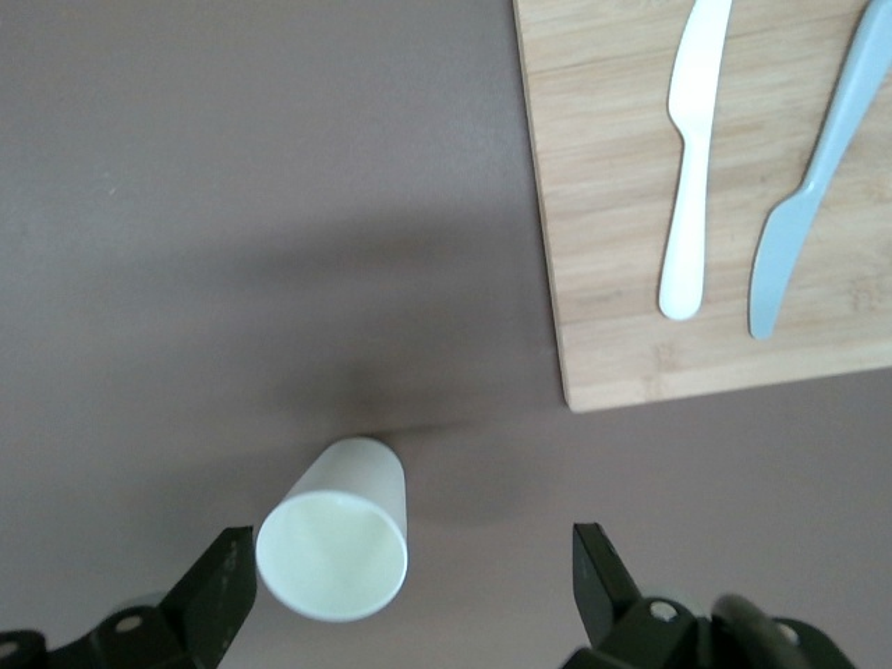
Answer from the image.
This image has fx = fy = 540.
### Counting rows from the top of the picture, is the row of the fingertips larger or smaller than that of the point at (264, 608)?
smaller

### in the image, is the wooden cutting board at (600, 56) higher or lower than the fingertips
higher

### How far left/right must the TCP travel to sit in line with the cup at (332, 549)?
2.2 in left

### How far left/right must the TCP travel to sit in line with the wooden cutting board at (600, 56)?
3.4 in right

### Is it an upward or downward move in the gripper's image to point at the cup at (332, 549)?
down

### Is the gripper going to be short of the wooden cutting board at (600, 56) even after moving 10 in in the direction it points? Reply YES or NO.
NO

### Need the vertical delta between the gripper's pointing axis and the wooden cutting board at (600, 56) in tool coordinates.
7.3 in up

